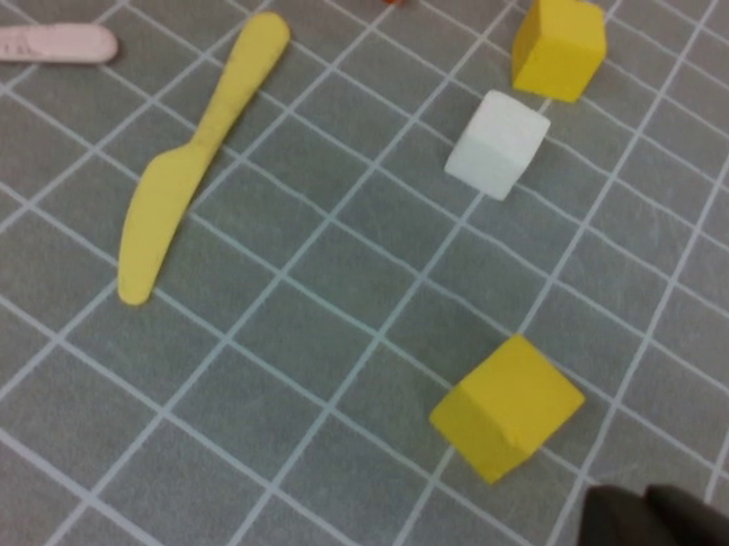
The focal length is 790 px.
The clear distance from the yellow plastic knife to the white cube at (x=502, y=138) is 3.6 inches.
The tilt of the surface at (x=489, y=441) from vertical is 1°.
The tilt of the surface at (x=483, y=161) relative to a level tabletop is 85°.
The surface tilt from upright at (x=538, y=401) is 88°.
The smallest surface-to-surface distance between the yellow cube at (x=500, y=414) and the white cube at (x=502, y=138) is 3.8 inches.
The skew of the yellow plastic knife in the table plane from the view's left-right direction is 73°.
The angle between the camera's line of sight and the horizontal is 54°.
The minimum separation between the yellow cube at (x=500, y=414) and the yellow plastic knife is 4.6 inches.
